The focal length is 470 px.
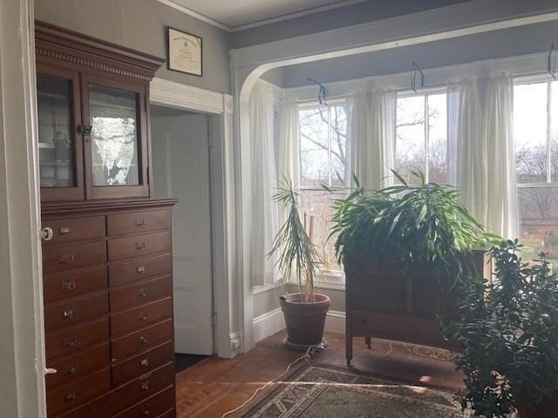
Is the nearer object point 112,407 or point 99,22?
point 112,407

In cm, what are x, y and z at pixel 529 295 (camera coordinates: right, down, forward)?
(92, 32, 173)

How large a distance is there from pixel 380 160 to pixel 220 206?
4.64 ft

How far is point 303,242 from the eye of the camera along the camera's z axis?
392cm

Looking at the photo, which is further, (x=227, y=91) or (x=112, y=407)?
(x=227, y=91)

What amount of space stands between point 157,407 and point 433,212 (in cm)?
210

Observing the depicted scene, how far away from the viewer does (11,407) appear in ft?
2.12

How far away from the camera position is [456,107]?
3697 millimetres

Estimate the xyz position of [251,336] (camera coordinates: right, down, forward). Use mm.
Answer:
(-235, 1092, 4012)

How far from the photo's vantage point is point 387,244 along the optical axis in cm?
328

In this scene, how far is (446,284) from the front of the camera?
316 cm

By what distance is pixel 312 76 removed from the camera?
439cm

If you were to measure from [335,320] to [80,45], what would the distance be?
3231 mm

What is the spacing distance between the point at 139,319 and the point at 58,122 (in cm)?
104

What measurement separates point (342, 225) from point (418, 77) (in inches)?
56.5

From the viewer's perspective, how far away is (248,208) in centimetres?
397

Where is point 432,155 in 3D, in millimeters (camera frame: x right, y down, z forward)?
(1296, -452, 3951)

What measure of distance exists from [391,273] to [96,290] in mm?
2044

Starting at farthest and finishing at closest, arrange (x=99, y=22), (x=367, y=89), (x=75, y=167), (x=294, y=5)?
1. (x=367, y=89)
2. (x=294, y=5)
3. (x=99, y=22)
4. (x=75, y=167)

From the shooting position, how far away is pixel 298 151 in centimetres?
446

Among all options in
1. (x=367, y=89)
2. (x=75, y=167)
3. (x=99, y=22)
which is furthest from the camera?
(x=367, y=89)

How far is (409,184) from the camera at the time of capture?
405 cm

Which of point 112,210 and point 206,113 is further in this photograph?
point 206,113
